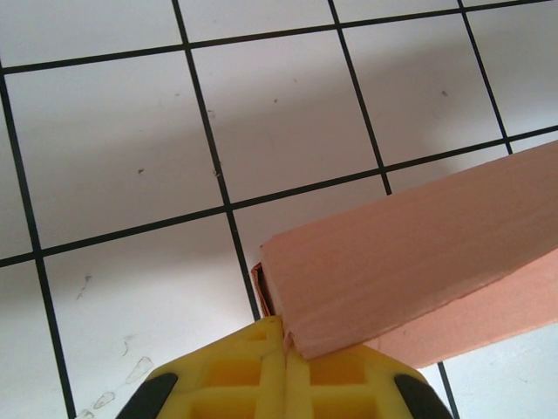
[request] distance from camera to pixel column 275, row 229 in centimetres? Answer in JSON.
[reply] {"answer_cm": 20.0}
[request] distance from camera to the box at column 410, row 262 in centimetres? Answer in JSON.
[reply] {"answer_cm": 8.4}
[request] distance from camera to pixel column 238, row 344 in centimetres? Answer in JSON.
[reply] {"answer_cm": 7.6}
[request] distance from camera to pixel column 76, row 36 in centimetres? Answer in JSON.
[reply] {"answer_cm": 19.3}
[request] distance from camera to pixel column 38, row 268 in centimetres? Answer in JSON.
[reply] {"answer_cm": 17.4}
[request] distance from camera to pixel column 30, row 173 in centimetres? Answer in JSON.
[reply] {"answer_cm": 17.9}
